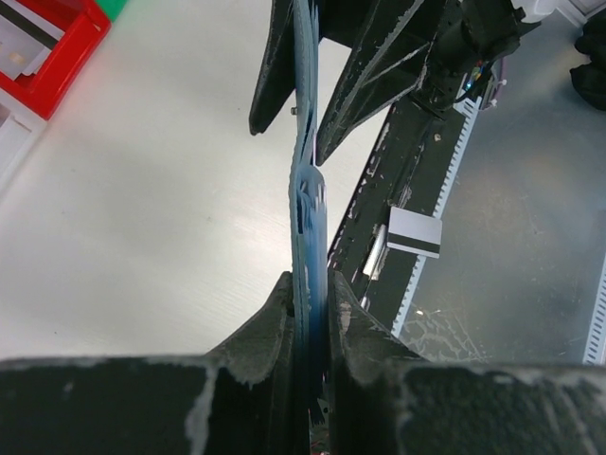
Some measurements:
In camera coordinates, the surface at x=411, y=238 has a depth of 53.5 cm.
Of the surface at x=524, y=78 and the surface at x=347, y=22, the camera is closer to the surface at x=347, y=22.
Relative to the camera, the surface at x=304, y=132 sits at a depth of 12.7 cm.
The distance from the camera to the surface at x=262, y=236 is 47.0 cm.
Of the surface at x=41, y=90 and the surface at x=346, y=133, the camera is closer to the surface at x=346, y=133.
